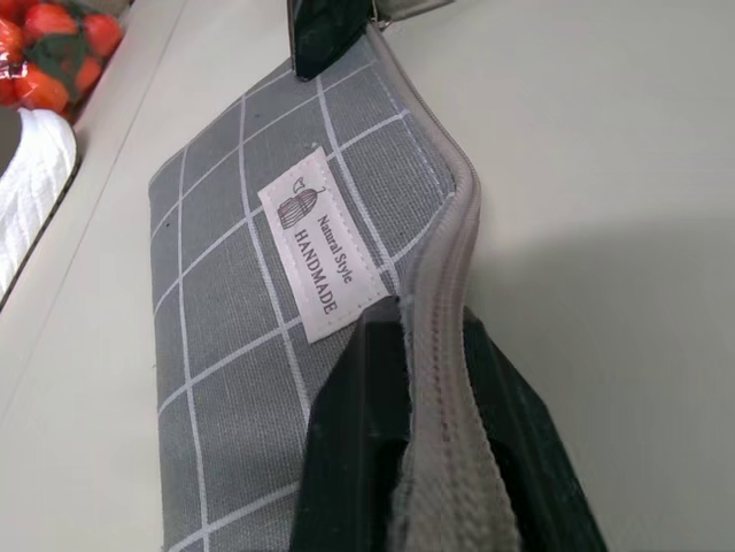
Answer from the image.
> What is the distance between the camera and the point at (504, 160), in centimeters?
approximately 10.8 cm
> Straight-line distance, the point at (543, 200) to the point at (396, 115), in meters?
approximately 0.049 m
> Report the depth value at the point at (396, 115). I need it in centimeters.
approximately 12.6 cm
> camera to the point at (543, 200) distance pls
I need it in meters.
approximately 0.099 m
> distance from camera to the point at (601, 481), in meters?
approximately 0.074 m
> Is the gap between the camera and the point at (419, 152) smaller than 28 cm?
yes
